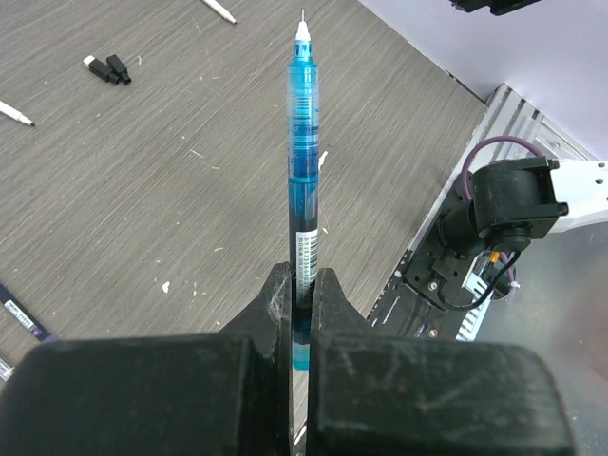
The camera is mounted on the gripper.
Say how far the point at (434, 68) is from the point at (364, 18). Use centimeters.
About 13.5 centimeters apart.
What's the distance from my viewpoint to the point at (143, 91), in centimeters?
It's about 42.6 centimeters away.
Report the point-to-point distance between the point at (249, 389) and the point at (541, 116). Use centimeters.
73.6 centimeters or so.
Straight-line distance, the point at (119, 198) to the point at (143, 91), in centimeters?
Close to 13.4 centimeters.
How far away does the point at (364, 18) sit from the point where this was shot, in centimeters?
Somewhere near 57.1 centimeters.
